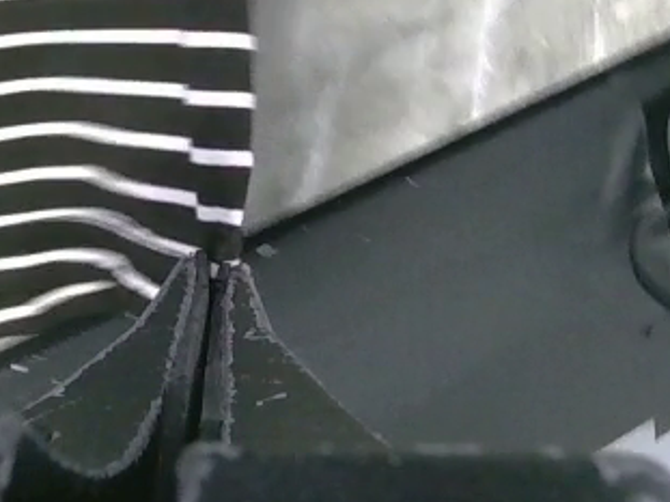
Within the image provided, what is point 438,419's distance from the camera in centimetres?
25.1

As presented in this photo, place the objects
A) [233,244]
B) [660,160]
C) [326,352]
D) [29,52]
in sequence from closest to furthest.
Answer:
[29,52] < [233,244] < [326,352] < [660,160]

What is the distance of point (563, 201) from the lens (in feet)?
0.809

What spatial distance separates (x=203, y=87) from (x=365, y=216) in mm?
57

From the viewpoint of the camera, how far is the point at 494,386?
0.257m

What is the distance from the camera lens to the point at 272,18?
0.194 m

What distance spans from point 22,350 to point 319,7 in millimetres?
107

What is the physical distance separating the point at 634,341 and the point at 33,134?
0.193 metres

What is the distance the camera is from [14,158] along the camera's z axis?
0.176 metres

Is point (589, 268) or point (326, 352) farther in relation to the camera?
point (589, 268)

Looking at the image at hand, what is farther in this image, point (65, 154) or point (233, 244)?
point (233, 244)

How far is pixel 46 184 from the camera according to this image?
181mm

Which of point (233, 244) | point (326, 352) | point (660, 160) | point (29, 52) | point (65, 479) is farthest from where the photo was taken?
point (660, 160)

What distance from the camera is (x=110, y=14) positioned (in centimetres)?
17.5

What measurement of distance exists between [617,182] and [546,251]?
0.030 meters

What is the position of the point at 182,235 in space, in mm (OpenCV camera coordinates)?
(-36, -4, 197)

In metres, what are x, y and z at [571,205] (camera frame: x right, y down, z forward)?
(0.067, -0.013, 0.248)

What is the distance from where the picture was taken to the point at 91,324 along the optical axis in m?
0.198

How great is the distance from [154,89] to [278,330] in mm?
72

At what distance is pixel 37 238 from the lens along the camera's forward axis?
0.185 m

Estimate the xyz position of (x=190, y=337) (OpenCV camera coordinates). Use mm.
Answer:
(-18, 11, 107)

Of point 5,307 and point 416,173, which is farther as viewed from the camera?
point 416,173

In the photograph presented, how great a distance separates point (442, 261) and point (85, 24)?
0.377 feet
